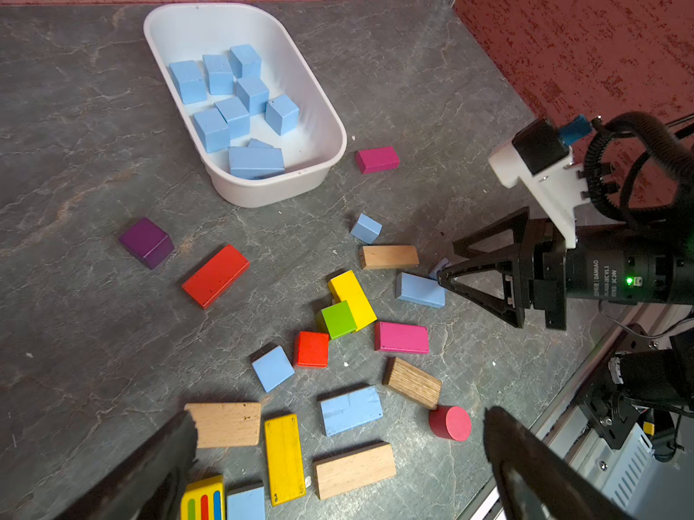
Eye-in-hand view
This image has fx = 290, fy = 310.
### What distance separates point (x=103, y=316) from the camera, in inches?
approx. 10.1 inches

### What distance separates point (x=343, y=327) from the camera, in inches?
approx. 11.6 inches

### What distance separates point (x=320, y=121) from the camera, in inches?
approx. 14.5 inches

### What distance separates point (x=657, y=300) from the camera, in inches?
approx. 8.5 inches

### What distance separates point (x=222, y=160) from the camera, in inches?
approx. 13.7 inches

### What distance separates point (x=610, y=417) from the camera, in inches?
approx. 15.0 inches

